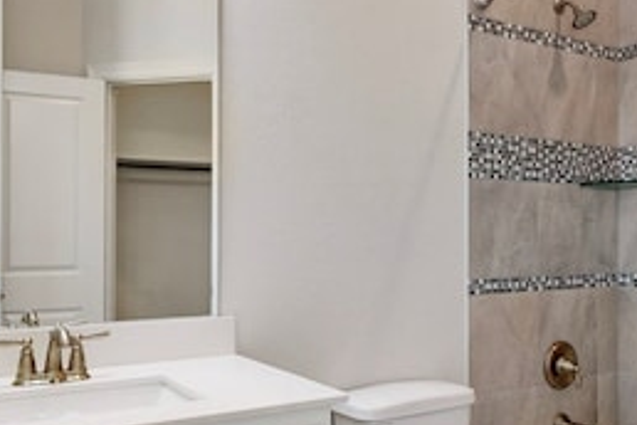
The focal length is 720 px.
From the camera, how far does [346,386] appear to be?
2.08 meters

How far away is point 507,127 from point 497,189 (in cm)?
21

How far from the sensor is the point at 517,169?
2.40 m

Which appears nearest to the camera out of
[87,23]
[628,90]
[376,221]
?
[87,23]

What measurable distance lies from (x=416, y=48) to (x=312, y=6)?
37cm

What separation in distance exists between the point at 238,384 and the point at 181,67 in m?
0.83

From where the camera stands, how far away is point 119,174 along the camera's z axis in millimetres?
1829

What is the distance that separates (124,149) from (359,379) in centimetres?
92

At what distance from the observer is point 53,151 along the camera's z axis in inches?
69.4

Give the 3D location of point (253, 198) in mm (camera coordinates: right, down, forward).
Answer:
(-167, -34, 1944)

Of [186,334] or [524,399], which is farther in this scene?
[524,399]

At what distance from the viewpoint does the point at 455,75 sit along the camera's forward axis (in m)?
2.30

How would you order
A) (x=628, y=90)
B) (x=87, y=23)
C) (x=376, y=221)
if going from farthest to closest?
(x=628, y=90) → (x=376, y=221) → (x=87, y=23)

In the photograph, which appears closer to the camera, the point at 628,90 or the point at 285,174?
the point at 285,174

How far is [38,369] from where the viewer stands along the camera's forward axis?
1.66 meters

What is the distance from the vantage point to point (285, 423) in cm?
139

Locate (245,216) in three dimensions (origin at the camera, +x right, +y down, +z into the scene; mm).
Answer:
(-186, 12, 1933)

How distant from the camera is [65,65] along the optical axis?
178 centimetres

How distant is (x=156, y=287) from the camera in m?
1.83

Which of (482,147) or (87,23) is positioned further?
(482,147)

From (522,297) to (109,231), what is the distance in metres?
1.36

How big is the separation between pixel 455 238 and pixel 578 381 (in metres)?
0.76

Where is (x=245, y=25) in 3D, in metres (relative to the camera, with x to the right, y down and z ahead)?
(-0.19, -0.49, 1.95)
